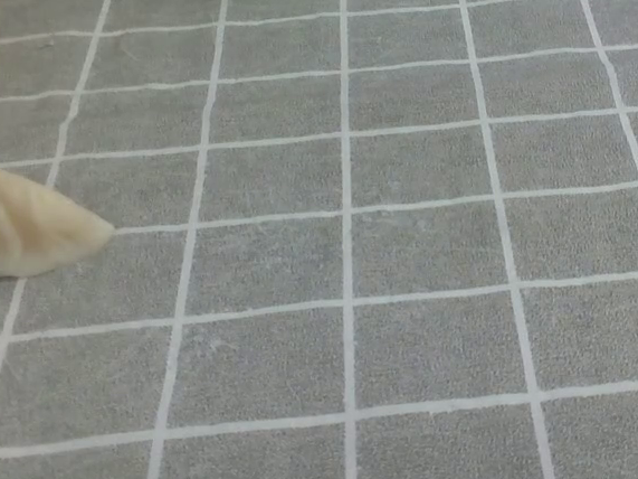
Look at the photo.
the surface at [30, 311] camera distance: 0.31 meters.
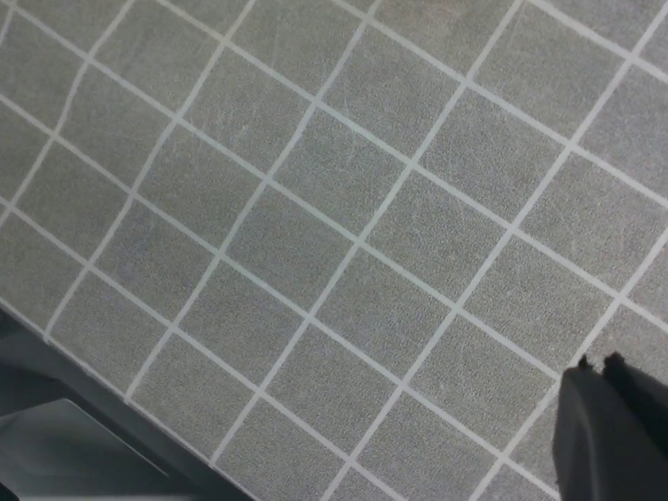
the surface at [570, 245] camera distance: 0.25 meters.
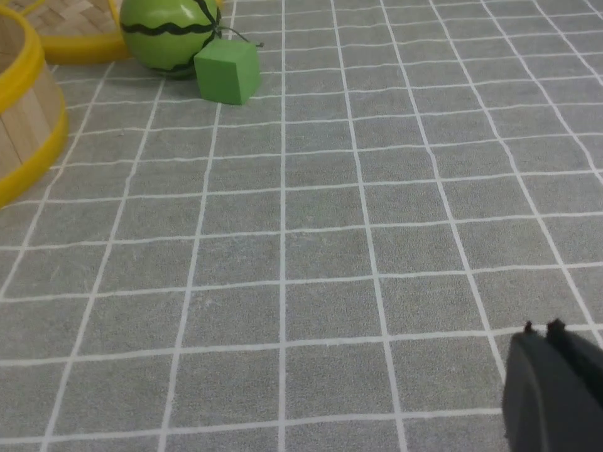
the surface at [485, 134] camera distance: 0.38 meters.
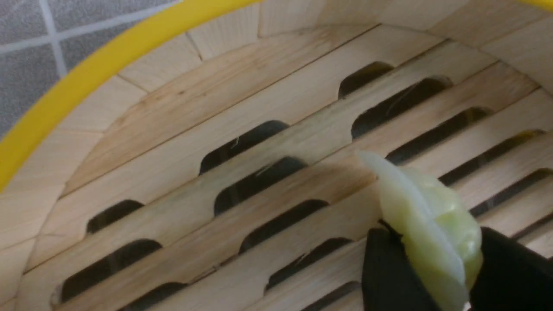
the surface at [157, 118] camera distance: 0.11 meters.
